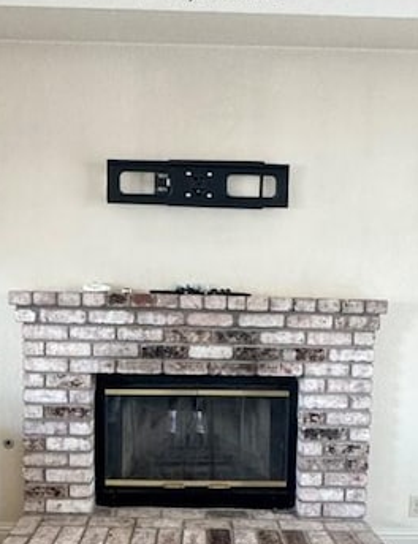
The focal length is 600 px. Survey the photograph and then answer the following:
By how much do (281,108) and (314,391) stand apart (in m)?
1.35

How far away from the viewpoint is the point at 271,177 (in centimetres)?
294

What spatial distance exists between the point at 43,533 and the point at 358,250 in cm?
196

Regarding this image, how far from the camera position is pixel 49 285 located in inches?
114

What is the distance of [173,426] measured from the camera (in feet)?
9.47

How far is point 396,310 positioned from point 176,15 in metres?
1.66

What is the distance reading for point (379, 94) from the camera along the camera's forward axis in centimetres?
300

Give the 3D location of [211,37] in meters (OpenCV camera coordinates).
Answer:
(0.01, -1.03, 2.88)

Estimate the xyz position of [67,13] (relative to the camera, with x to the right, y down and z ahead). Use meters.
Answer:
(-0.59, -1.04, 2.62)

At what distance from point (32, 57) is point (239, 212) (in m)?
1.21

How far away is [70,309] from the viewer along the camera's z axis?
109 inches

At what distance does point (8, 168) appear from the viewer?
9.65 feet

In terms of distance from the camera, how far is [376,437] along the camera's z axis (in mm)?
2908

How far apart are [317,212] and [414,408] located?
108cm

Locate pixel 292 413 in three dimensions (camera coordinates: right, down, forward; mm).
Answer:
(403, 703, 2867)

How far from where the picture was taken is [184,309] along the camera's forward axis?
109 inches

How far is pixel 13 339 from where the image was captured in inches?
114

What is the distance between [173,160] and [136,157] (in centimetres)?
18
